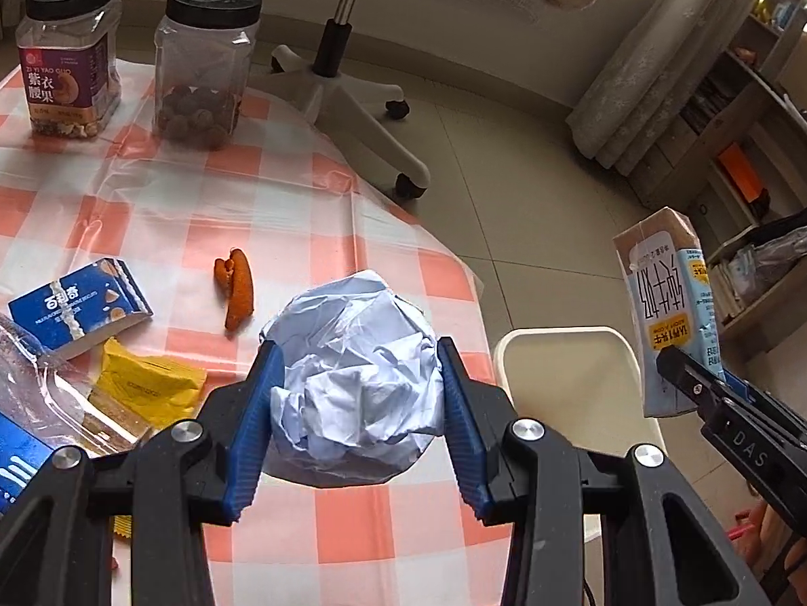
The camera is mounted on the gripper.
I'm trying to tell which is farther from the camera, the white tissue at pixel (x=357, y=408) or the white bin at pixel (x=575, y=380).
the white bin
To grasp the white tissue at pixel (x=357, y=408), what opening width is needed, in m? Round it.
about 0.04 m
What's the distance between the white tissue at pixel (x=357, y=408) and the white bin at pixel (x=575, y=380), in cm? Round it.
about 49 cm
